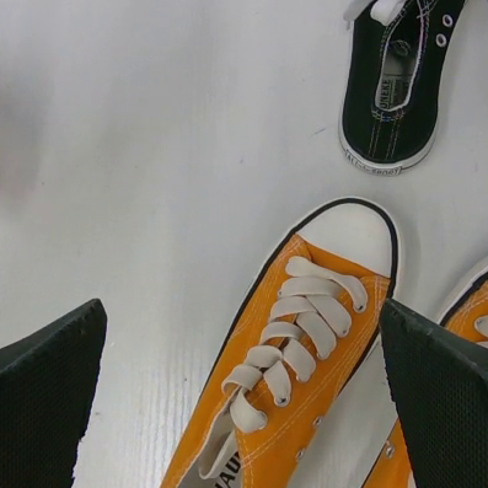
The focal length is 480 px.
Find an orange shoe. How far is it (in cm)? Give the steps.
Position in the image: (304, 330)
Opposite edges: (220, 351), (328, 407)
Apparent span = √((328 − 220)² + (407 − 351)²) = 122 px
Real span ≈ 7.1 cm
Depth = focal length × real span ÷ apparent span = 480 × 7.1 ÷ 122 = 27.9 cm
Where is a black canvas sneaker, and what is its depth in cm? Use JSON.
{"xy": [408, 4], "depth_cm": 28.5}
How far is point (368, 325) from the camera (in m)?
0.27
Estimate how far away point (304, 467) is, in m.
0.29
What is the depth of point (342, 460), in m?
0.29
